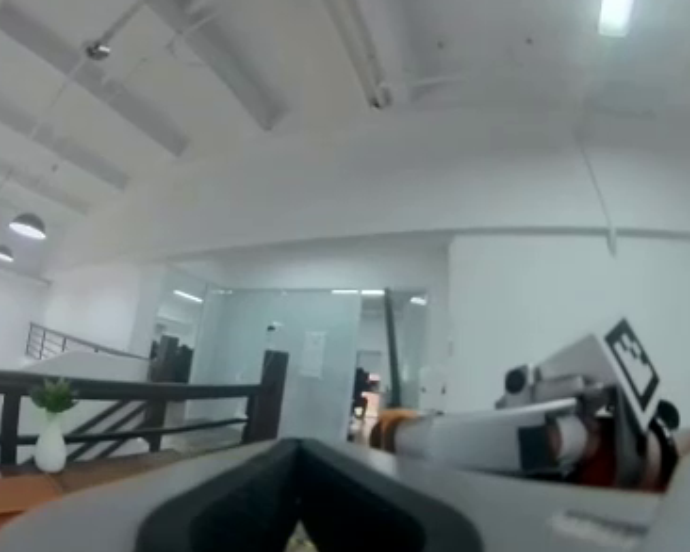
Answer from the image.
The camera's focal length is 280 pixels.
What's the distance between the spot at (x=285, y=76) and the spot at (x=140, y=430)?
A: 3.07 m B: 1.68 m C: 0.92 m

A

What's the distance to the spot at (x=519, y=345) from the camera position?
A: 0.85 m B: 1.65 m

B

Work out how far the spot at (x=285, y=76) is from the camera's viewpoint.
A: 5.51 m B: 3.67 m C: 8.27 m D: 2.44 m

D

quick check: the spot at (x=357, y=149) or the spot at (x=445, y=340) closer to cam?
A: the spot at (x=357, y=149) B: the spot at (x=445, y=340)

A

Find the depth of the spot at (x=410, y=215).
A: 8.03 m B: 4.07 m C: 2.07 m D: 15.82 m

C

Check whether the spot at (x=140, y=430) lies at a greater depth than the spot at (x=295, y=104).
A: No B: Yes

A

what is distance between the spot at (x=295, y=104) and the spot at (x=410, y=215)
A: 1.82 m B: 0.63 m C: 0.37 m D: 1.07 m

A

